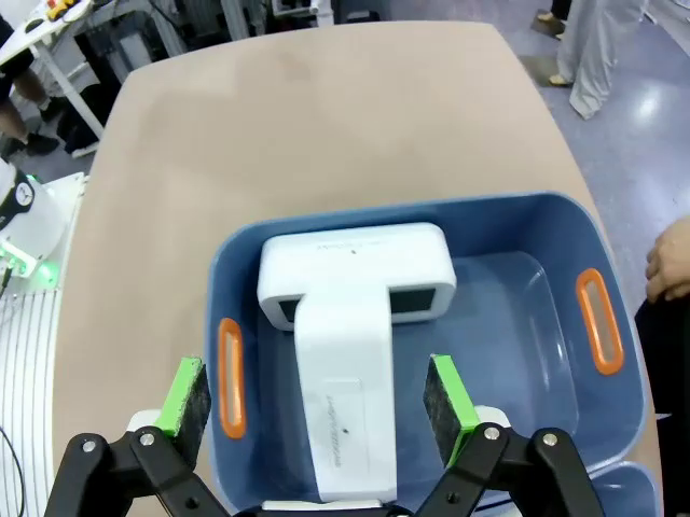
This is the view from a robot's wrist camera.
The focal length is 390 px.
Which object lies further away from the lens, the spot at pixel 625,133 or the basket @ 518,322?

the spot at pixel 625,133

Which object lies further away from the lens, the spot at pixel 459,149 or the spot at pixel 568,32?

the spot at pixel 568,32

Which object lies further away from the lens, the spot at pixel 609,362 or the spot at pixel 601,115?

the spot at pixel 601,115

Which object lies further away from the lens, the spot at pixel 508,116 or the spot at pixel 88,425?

the spot at pixel 508,116

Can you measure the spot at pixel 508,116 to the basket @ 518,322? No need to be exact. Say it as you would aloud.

twenty-five centimetres

